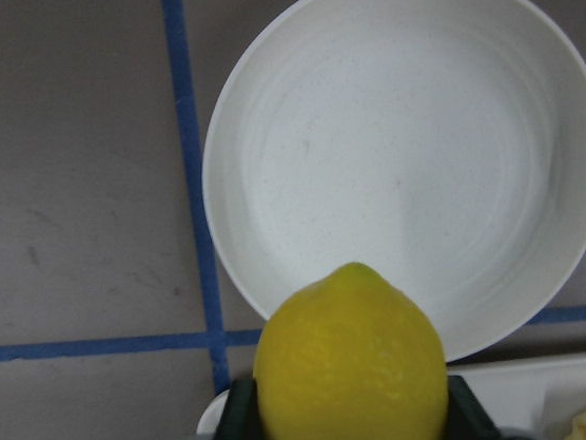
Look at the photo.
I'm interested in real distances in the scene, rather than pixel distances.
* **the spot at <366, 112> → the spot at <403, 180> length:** 1.6 in
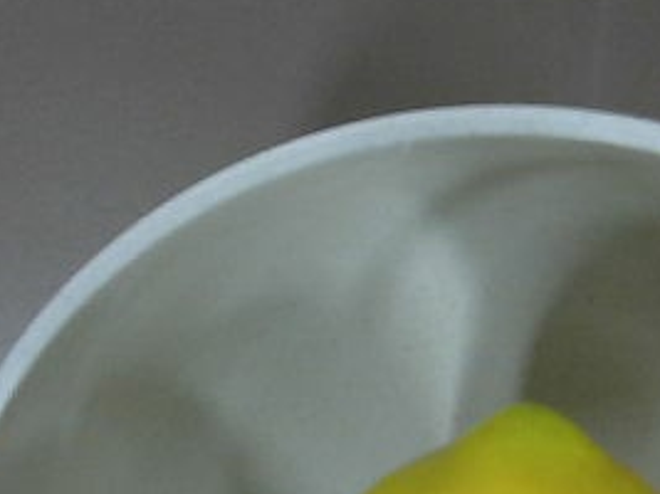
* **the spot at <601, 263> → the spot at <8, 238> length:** 4.2 in
